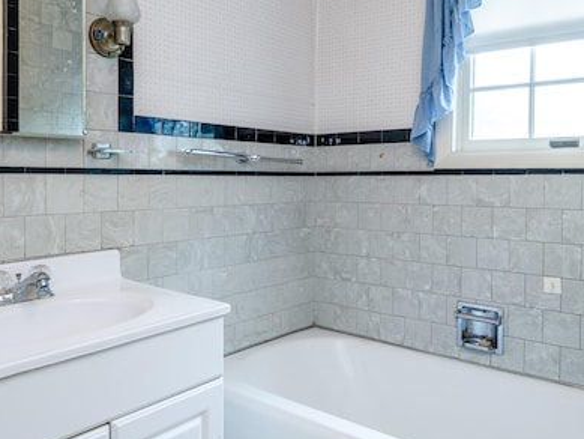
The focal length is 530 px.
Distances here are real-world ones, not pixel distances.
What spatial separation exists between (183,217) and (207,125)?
1.36 feet

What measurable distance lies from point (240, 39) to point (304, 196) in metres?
0.86

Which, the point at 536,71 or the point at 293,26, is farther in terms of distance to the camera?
the point at 293,26

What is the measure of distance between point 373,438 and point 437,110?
136 cm

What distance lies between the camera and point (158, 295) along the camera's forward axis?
1.70m

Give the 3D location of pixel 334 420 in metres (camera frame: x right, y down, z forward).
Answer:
(0.13, 0.64, 1.72)

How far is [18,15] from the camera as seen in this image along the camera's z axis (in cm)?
161

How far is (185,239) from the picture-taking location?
219 centimetres

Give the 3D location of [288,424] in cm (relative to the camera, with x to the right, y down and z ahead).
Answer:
(-1, 67, 175)

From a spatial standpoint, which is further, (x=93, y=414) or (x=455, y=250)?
(x=455, y=250)

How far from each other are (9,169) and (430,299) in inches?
70.7

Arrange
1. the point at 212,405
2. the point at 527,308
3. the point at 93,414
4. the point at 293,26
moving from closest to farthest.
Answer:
the point at 93,414
the point at 212,405
the point at 527,308
the point at 293,26

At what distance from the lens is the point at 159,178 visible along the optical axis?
2.08 m

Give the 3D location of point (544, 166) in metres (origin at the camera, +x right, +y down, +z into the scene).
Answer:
(1.00, -0.21, 2.11)

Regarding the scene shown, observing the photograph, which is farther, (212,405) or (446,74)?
(446,74)

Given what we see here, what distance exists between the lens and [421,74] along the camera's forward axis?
2.37 metres

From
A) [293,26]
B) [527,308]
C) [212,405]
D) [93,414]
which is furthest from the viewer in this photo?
[293,26]

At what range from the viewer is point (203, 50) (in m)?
2.24

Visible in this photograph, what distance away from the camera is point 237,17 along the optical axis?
240 cm

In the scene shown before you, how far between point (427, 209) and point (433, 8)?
89 cm

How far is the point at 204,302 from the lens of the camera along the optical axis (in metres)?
1.61

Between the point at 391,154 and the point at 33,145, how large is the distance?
1.56 metres

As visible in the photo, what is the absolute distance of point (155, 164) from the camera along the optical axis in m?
2.05
